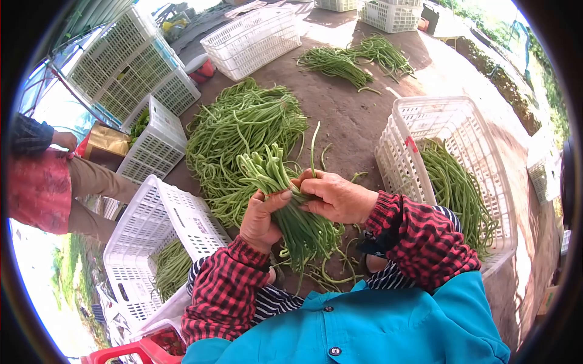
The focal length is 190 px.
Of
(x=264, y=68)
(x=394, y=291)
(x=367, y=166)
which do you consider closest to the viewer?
(x=394, y=291)

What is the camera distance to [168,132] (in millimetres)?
828

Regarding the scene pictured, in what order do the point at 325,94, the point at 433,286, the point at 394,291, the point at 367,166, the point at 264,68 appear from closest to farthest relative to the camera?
the point at 433,286, the point at 394,291, the point at 367,166, the point at 325,94, the point at 264,68

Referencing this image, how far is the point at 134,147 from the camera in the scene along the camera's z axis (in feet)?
2.27

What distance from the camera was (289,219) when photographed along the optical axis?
303 millimetres

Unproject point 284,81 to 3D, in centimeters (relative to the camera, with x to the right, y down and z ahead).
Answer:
(-3.9, -58.9, 96.0)

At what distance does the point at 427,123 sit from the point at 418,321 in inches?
27.30

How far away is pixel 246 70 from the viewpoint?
40.89 inches

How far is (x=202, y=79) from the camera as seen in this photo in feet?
4.00

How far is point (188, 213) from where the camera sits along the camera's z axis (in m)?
0.61

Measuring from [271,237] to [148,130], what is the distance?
85.4cm

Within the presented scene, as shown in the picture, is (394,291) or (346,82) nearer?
(394,291)

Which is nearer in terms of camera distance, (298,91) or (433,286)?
(433,286)

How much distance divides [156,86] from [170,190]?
83.6 centimetres

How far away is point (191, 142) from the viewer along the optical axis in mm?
788

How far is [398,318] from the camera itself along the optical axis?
17.0 cm

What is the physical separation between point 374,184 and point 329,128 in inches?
12.73

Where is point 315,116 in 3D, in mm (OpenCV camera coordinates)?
(119, -333, 885)

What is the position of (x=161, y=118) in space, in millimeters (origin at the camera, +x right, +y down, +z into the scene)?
(-746, -372, 829)

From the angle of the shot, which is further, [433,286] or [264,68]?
[264,68]

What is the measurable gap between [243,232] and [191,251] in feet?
0.90

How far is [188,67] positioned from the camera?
3.695 ft

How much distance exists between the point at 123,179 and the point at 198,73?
2.972ft
